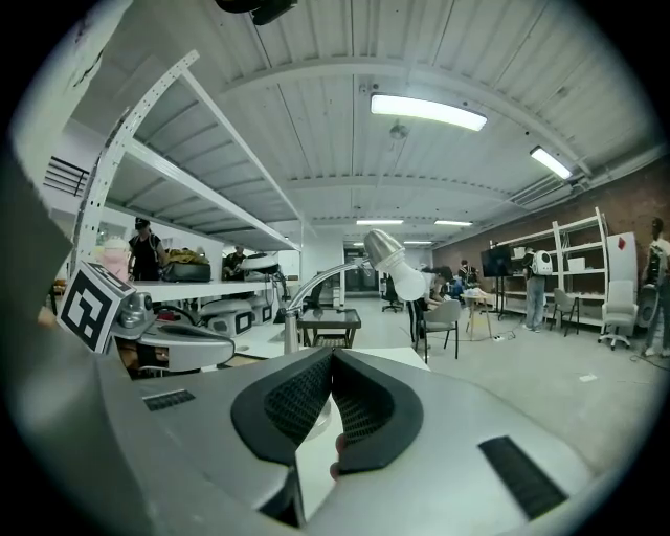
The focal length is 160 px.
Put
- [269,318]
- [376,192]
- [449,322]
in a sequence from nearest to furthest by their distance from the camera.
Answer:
1. [269,318]
2. [449,322]
3. [376,192]

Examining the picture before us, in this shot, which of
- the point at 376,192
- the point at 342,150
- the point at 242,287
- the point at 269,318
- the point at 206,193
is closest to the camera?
the point at 206,193

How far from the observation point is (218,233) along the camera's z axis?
3.630 ft

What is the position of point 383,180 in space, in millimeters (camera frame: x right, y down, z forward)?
(867, -1550, 2547)

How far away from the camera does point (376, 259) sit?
229mm

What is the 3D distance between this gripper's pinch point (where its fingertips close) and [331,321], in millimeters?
1411

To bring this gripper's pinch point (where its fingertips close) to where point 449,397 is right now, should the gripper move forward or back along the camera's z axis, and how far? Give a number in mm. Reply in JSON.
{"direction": "back", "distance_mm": 52}

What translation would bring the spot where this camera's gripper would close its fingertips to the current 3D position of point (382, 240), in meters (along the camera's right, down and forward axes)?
(0.078, -0.093, 0.121)

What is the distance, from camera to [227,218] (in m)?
0.866

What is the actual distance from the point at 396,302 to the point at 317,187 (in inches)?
158.78

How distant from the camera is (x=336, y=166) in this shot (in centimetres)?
235.3

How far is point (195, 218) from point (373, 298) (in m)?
5.274

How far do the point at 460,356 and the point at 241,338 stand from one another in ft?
8.053

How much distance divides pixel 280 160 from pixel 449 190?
308.5 centimetres

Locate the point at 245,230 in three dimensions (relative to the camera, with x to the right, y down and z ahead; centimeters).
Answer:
(-67.7, -27.6, 108.5)

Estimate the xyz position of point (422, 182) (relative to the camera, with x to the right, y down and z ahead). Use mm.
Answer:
(1616, -1569, 2503)

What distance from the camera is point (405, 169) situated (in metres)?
2.304

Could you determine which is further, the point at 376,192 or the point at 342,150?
the point at 376,192

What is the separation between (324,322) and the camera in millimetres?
1433

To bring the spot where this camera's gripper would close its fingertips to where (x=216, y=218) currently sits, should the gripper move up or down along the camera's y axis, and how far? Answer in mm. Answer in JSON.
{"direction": "up", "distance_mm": 365}

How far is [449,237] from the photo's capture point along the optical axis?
14.486 feet

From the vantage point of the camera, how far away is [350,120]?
145.7 cm

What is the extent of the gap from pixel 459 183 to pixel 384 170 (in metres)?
1.661

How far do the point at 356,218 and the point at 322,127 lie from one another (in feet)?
10.026

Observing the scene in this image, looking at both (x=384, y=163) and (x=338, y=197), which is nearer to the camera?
(x=384, y=163)

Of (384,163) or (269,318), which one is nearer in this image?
(269,318)

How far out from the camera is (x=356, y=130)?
159.7cm
